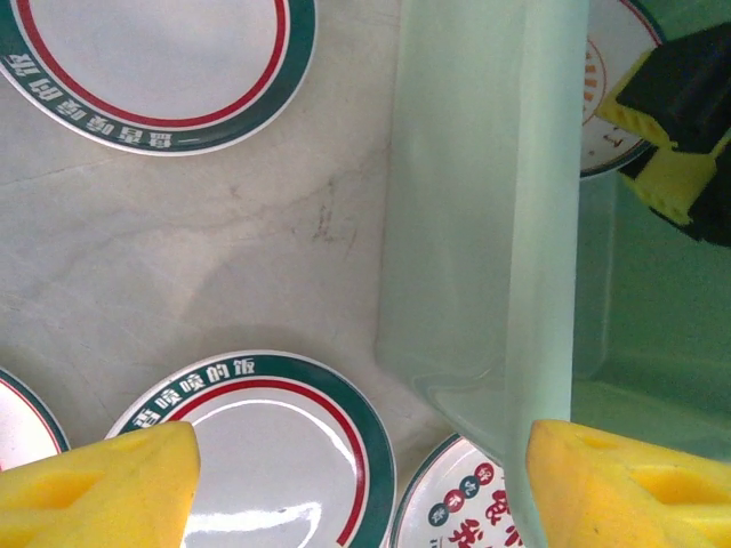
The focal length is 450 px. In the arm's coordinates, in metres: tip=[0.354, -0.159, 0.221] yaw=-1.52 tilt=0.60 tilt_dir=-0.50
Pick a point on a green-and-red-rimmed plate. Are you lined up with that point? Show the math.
Green-and-red-rimmed plate: at (31, 434)
Going straight down, the gripper lands at: (254, 350)
Offset right in the picture ≈ -0.117 m
Offset up in the picture ≈ -0.041 m
Picture right, in the arm's axes = (cos(yaw), sin(yaw)) = (cos(-1.52), sin(-1.52)) = (0.051, -0.999)
Picture up, in the arm's axes = (-sin(yaw), cos(yaw)) = (0.999, 0.051)
Move = offset right × picture right + offset up × picture up = -0.117 × (0.051, -0.999) + (-0.041) × (0.999, 0.051) = (-0.047, 0.115) m
New position = tip + move = (0.354, -0.159) + (-0.047, 0.115) = (0.307, -0.044) m
Length of the move = √((-0.047)² + 0.115²) = 0.124 m
Lined up (within 0.02 m)? 0.124 ≥ 0.02, so no
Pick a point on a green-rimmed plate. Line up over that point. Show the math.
Green-rimmed plate: at (163, 77)
Going straight down, the gripper lands at: (254, 350)
Offset right in the picture ≈ -0.054 m
Offset up in the picture ≈ 0.164 m
Picture right, in the arm's axes = (cos(yaw), sin(yaw)) = (cos(-1.52), sin(-1.52)) = (0.051, -0.999)
Picture up, in the arm's axes = (-sin(yaw), cos(yaw)) = (0.999, 0.051)
Move = offset right × picture right + offset up × picture up = -0.054 × (0.051, -0.999) + 0.164 × (0.999, 0.051) = (0.161, 0.062) m
New position = tip + move = (0.354, -0.159) + (0.161, 0.062) = (0.515, -0.097) m
Length of the move = √(0.161² + 0.062²) = 0.173 m
Lined up before moving (within 0.02 m)? 0.173 ≥ 0.02, so no
